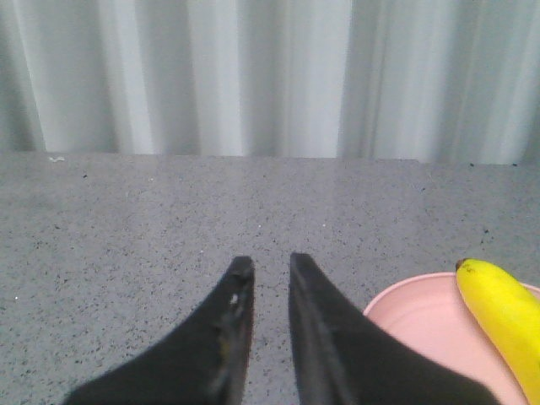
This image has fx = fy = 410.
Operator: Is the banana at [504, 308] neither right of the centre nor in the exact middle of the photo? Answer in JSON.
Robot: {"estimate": "no"}
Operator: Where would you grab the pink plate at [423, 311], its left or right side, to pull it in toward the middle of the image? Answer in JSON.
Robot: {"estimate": "left"}
